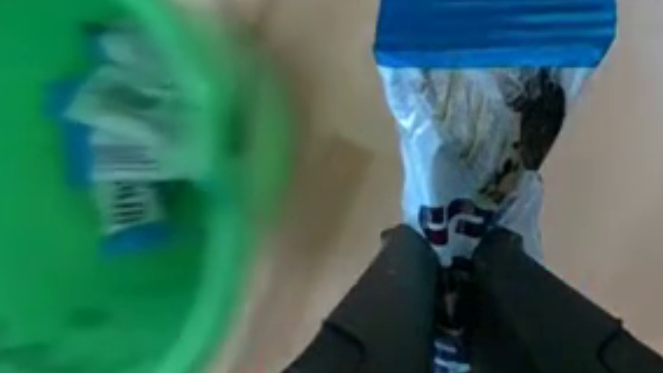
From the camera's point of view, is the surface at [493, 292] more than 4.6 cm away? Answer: yes
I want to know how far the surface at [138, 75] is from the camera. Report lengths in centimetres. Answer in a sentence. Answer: The range from the camera to the surface at [138, 75] is 32.0 cm.
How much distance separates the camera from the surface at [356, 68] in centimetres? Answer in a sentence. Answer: The camera sees the surface at [356, 68] at a depth of 33.0 cm.
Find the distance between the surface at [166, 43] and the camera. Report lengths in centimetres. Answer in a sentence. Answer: The distance from the camera to the surface at [166, 43] is 20.5 cm.
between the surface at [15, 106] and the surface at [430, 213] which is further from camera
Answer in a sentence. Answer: Ranking the surface at [15, 106] and the surface at [430, 213] by depth, the farther comes out as the surface at [15, 106].
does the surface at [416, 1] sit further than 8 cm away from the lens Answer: yes
